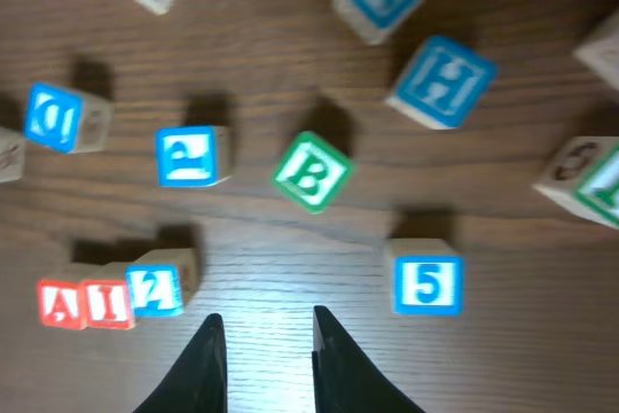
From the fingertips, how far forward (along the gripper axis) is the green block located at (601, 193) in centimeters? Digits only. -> 7.5
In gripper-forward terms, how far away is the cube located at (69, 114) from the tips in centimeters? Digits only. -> 12.4
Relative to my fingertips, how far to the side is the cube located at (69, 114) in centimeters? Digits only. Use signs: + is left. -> 10.0
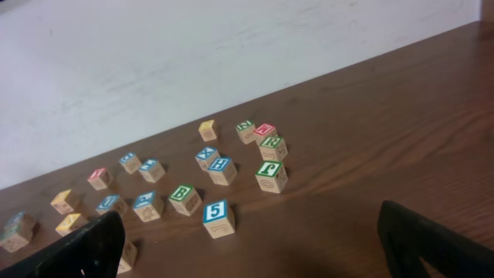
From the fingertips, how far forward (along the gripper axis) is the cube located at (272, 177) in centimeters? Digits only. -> 20.0
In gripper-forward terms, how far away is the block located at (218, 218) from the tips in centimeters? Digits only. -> 15.4
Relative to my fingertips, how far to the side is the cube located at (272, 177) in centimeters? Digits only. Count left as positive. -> -3.4
